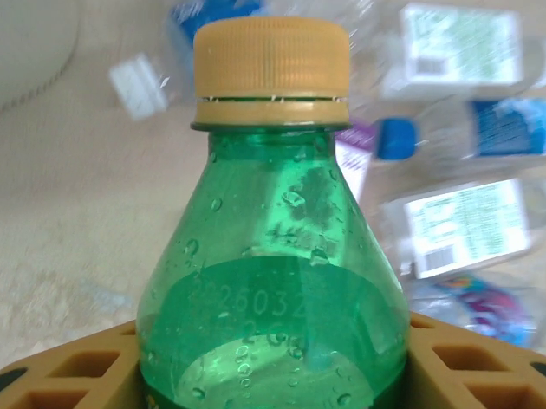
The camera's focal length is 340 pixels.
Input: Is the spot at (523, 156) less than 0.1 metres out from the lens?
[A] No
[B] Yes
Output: A
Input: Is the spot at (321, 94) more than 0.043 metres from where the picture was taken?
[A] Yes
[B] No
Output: A
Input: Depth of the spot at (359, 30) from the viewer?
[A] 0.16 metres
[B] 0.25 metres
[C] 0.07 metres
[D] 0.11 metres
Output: B
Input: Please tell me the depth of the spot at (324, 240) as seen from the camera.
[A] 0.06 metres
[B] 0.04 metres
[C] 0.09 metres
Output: A
